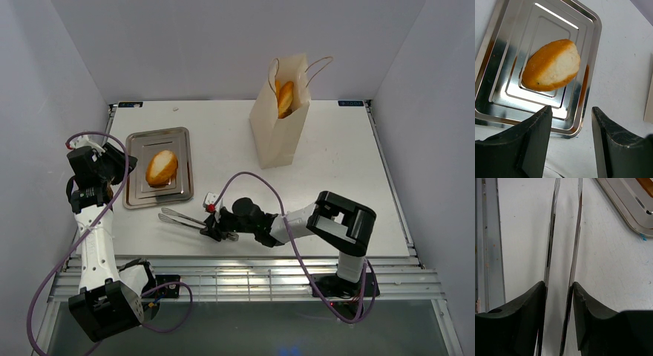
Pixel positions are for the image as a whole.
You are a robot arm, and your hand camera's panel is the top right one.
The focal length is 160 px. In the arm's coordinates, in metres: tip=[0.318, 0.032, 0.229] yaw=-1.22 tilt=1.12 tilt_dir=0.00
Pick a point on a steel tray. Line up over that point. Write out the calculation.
Steel tray: at (475, 111)
Going straight down, the gripper lands at: (514, 111)
Gap right in the image ≈ -0.070 m
Gap up in the image ≈ -0.001 m
Image right, in the arm's axes = (cos(yaw), sin(yaw)) = (cos(-1.22), sin(-1.22)) = (0.344, -0.939)
Image up, in the arm's axes = (-sin(yaw), cos(yaw)) = (0.939, 0.344)
Move = gap right * image right + gap up * image up = -0.070 * (0.344, -0.939) + (-0.001) * (0.939, 0.344) = (-0.025, 0.065) m
Goal = tip + move = (0.318, 0.032) + (-0.025, 0.065) = (0.293, 0.097) m
Distance to move = sqrt((-0.025)^2 + 0.065^2) = 0.070 m
Lined up before the move (within 0.02 m)? 0.070 >= 0.02, so no
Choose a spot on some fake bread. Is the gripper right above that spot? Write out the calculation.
Fake bread: at (551, 65)
Going straight down, the gripper lands at: (514, 111)
Gap right in the image ≈ 0.051 m
Gap up in the image ≈ 0.088 m
Image right, in the arm's axes = (cos(yaw), sin(yaw)) = (cos(-1.22), sin(-1.22)) = (0.344, -0.939)
Image up, in the arm's axes = (-sin(yaw), cos(yaw)) = (0.939, 0.344)
Move = gap right * image right + gap up * image up = 0.051 * (0.344, -0.939) + 0.088 * (0.939, 0.344) = (0.100, -0.018) m
Goal = tip + move = (0.318, 0.032) + (0.100, -0.018) = (0.418, 0.014) m
Distance to move = sqrt(0.100^2 + (-0.018)^2) = 0.102 m
Lined up (within 0.02 m)? 0.102 >= 0.02, so no
